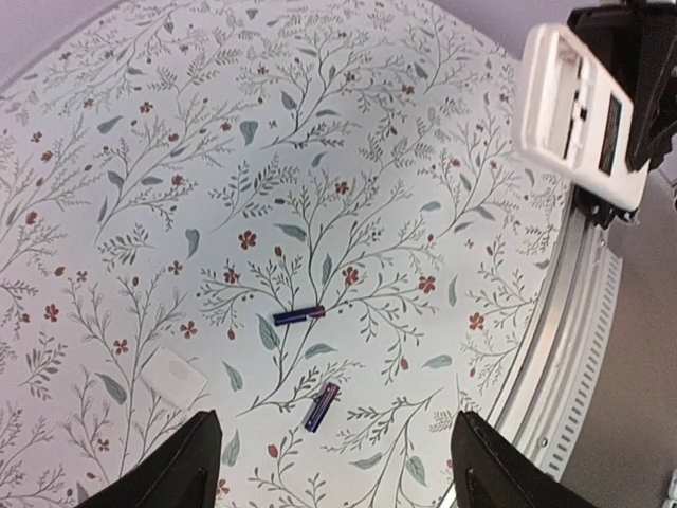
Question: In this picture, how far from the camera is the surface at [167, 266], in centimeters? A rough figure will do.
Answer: It's about 29 cm away.

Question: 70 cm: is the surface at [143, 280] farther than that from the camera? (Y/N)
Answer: N

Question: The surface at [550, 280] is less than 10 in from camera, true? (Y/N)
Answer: N

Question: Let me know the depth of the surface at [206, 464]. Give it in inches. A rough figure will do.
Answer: It's about 3 in away.

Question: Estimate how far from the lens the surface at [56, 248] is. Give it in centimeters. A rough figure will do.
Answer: 27 cm.

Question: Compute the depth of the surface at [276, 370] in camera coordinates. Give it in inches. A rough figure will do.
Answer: Roughly 11 in.

